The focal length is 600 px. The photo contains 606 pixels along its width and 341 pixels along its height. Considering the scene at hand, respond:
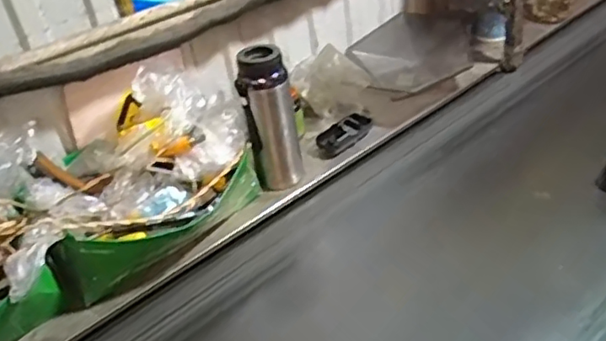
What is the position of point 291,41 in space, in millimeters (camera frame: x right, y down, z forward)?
(-22, -237, 1109)

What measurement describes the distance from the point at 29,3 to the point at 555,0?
0.994 metres

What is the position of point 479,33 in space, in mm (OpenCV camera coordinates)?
(370, -287, 1257)

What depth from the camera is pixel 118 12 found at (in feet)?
2.846

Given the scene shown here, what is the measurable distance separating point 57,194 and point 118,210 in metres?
0.087

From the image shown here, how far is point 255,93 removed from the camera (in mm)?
887

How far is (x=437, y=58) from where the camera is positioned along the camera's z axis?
119.5 cm

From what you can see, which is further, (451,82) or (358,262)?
(451,82)

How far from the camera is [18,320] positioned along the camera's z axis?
0.756 meters

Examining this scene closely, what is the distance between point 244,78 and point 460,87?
0.491 meters

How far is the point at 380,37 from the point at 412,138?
23.7 centimetres

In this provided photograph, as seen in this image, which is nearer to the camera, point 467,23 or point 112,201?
point 112,201

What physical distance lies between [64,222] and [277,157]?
333 millimetres

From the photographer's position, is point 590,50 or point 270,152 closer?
point 270,152

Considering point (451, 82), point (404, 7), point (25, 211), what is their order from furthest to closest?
point (404, 7)
point (451, 82)
point (25, 211)

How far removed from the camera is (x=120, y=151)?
0.816 metres

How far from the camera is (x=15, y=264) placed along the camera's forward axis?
70.2 centimetres

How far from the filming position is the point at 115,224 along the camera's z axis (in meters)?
0.803

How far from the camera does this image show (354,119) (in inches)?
42.06

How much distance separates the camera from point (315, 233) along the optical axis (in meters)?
0.989

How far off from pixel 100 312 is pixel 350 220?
1.418 feet

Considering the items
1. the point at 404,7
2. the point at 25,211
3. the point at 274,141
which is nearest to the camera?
the point at 25,211

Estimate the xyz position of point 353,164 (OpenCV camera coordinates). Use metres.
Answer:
(0.090, -0.010, 1.070)
